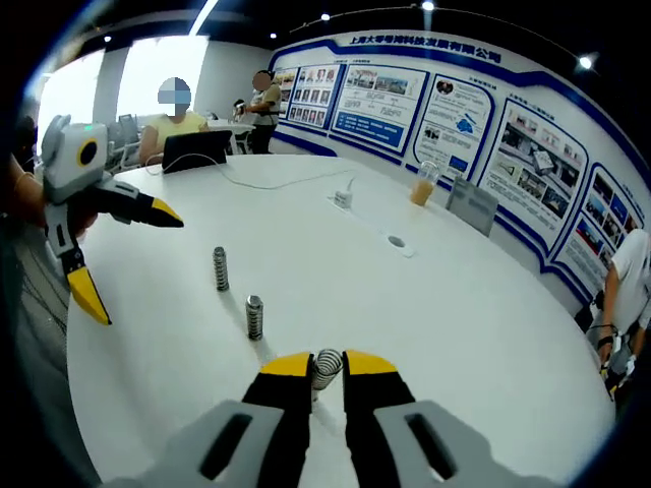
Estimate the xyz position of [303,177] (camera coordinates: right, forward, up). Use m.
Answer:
(-0.081, 0.657, 0.238)

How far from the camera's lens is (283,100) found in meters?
3.13

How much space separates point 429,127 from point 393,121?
44.0cm

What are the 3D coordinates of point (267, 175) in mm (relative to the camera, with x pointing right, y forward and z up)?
(-185, 594, 228)

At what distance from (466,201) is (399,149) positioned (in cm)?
102.8

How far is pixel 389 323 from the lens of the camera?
10.07 inches

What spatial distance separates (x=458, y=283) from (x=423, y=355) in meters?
0.23

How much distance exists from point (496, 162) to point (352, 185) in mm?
1644

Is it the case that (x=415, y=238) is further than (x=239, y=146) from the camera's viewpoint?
No

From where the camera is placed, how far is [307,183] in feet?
2.01

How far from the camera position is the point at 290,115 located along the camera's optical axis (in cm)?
312.3

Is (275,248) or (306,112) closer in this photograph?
(275,248)

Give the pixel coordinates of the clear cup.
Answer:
[422, 186]

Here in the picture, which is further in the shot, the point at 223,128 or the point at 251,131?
the point at 251,131

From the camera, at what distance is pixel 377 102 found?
1.99 metres

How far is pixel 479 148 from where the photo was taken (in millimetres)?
1418

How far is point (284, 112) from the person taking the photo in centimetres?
319.7

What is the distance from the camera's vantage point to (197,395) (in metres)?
0.13

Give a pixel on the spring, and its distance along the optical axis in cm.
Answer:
[327, 370], 10.0 cm
